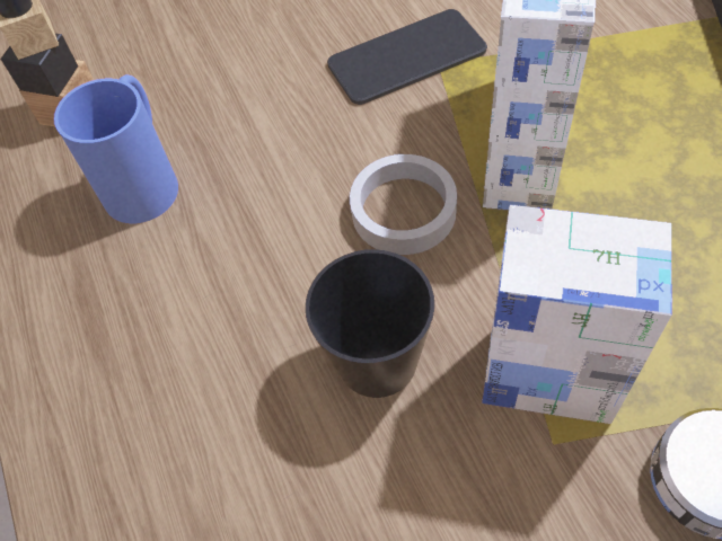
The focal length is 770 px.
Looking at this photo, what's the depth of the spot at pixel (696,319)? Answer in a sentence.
The depth is 617mm.

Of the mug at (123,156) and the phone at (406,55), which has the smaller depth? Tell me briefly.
The mug, I think.

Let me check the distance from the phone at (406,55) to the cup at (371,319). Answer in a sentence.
It comes to 313mm.

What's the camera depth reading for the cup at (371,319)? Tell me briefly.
About 625mm.

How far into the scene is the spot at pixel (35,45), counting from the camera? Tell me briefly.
Roughly 705mm.

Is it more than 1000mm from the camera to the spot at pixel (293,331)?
no

